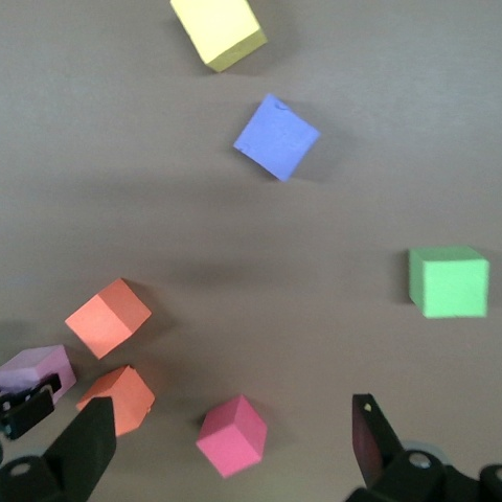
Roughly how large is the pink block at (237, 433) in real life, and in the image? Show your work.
Physical size ≈ 8.6 cm
Edge pixels: (205, 456), (261, 418)
Size in the image = √((261 − 205)² + (456 − 418)²) = 68 px
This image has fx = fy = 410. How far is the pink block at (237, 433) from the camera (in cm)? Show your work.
Depth = focal length × physical size ÷ size in the image = 410 × 8.6 ÷ 68 = 51.9 cm
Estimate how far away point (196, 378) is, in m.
0.538
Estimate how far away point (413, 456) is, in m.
0.105
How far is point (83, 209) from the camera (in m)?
0.494
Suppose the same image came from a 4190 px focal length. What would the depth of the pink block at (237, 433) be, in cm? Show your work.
Depth = focal length × physical size ÷ size in the image = 4190 × 8.6 ÷ 68 = 529.9 cm
